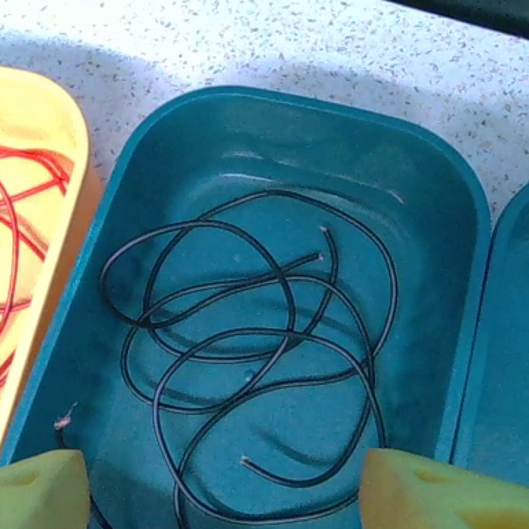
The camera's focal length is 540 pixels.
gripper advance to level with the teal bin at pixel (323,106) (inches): 7
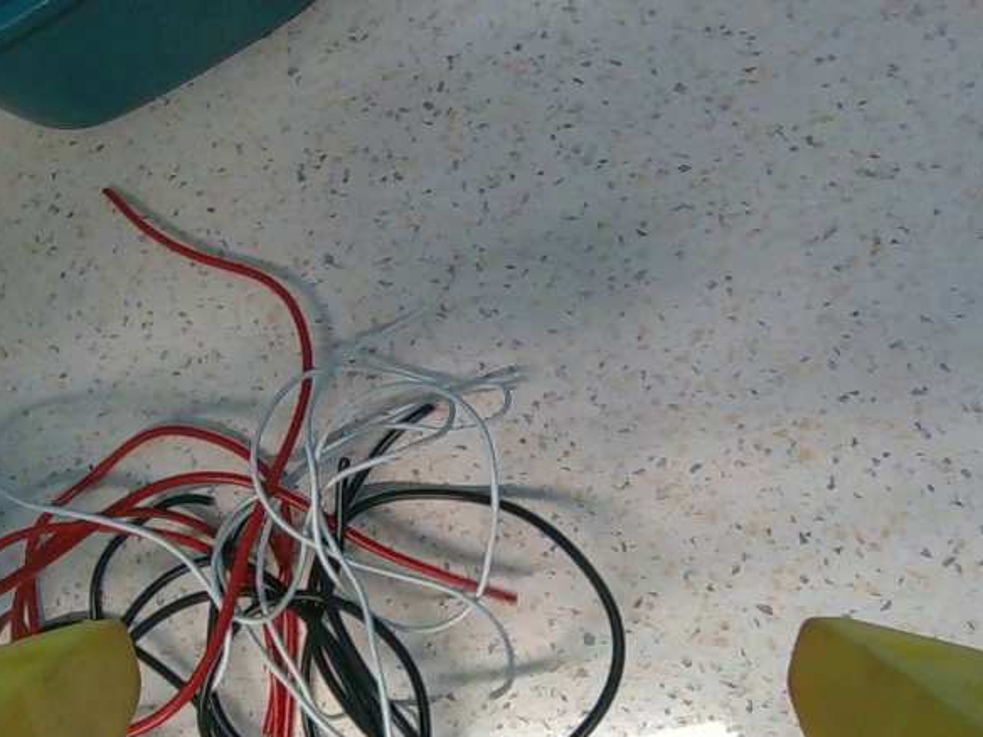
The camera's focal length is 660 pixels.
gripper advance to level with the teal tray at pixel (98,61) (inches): 6
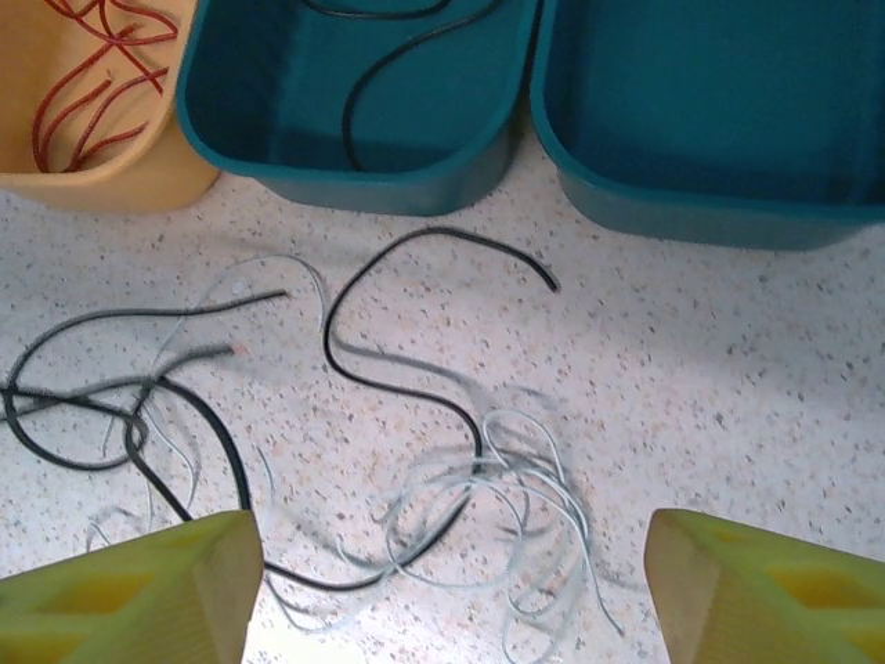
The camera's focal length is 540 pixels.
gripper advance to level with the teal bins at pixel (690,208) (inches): 5
